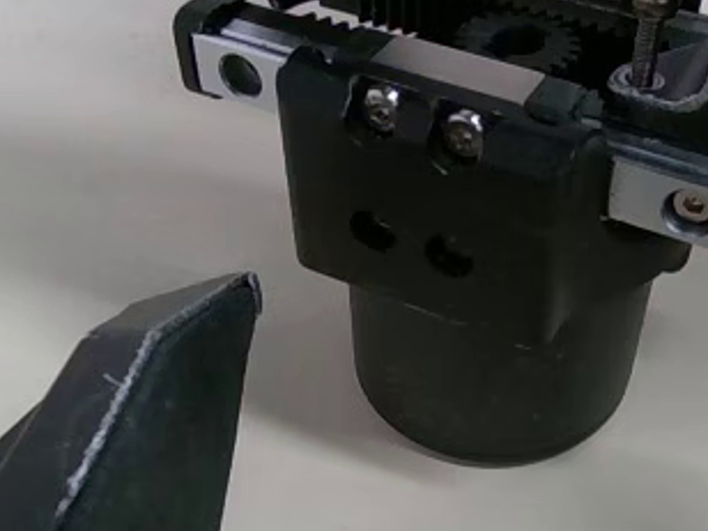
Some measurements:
Ranking point <412, 194> and point <704, 479> by distance from the camera, which comes out farther?
Point <704, 479>, it's more distant.
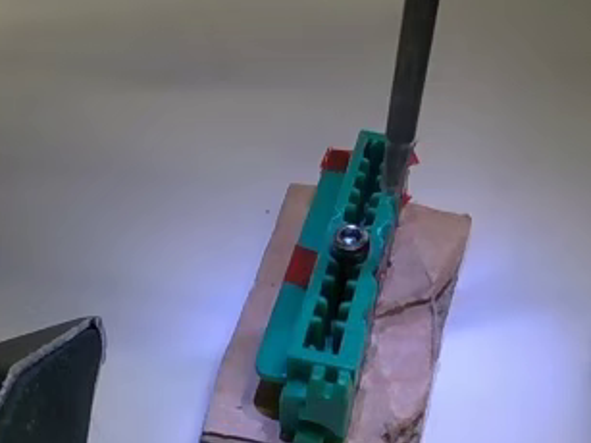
Ranking point <518, 235> and point <451, 395> by distance from the camera, which comes out farther?
Point <518, 235>, it's more distant.
